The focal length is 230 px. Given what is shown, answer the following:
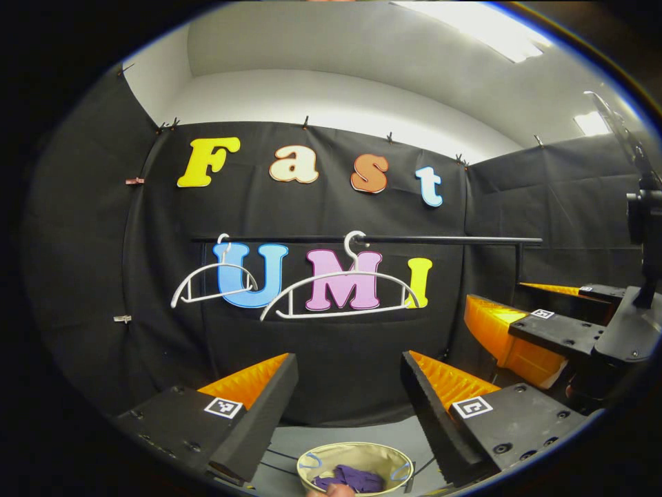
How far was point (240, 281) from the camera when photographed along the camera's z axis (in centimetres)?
83.9

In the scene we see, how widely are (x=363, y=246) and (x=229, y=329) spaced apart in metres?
0.72

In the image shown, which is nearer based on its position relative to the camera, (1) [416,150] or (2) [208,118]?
(2) [208,118]

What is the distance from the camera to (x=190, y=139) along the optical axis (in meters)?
0.84

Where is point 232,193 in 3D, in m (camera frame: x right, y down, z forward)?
(-0.440, -0.275, 0.886)

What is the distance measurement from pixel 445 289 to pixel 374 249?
1.535ft

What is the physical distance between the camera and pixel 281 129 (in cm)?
97.7

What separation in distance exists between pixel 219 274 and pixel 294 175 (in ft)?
1.95

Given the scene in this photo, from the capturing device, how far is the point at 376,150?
1086mm

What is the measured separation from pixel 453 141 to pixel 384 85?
2.745 ft

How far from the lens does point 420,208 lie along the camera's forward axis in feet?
3.53

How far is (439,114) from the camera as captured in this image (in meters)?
1.42

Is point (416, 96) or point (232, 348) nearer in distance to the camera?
point (232, 348)

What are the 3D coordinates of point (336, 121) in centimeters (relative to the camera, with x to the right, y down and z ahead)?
(1.7, -84.1, 109.0)

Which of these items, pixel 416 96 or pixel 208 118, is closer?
pixel 208 118

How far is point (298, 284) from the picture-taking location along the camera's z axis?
1.326 feet

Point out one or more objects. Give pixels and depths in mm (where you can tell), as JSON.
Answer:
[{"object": "thin black rail", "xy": [391, 241], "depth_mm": 426}, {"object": "round beige fabric hamper", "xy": [322, 457]}]

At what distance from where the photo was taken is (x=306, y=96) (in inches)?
44.18
